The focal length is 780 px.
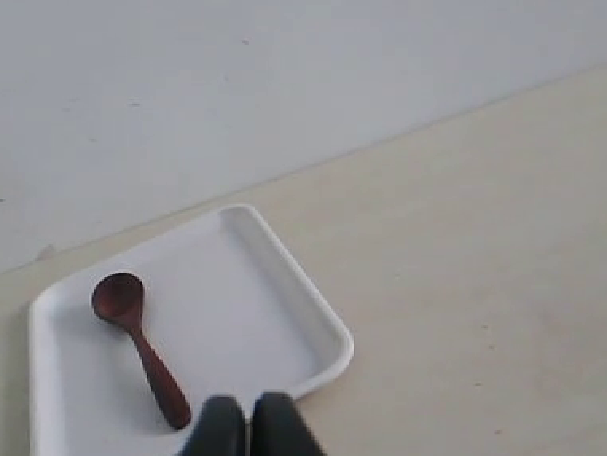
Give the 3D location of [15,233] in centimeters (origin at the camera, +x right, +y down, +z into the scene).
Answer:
(-25.6, 0.5, 68.5)

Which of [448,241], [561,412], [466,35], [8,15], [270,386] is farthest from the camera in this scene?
[466,35]

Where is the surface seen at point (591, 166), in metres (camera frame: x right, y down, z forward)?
(0.195, -0.042, 0.552)

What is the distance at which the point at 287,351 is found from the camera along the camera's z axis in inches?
18.60

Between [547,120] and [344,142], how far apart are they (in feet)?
0.533

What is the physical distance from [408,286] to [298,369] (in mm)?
91

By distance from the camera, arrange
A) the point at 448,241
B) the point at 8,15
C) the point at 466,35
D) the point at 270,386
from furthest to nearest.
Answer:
the point at 466,35 → the point at 8,15 → the point at 448,241 → the point at 270,386

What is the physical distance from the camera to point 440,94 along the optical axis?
0.672 metres

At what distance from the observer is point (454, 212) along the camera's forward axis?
55.4cm

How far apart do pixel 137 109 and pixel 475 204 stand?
28.3 centimetres

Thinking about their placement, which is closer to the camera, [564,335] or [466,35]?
[564,335]

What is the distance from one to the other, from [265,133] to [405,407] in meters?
0.325

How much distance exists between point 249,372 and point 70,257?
284 millimetres

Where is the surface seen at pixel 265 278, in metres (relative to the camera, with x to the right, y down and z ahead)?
(-0.027, 0.036, 0.553)

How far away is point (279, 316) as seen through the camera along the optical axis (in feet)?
1.665

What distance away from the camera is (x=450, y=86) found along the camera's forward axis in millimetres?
669

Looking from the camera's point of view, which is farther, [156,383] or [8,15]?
[8,15]

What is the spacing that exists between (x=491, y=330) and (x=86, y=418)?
24.6 cm

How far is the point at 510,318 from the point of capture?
442 millimetres

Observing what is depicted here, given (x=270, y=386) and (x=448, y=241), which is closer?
(x=270, y=386)

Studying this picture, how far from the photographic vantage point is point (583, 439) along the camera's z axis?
1.174 ft

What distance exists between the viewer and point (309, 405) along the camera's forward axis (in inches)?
16.79

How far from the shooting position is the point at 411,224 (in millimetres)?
558
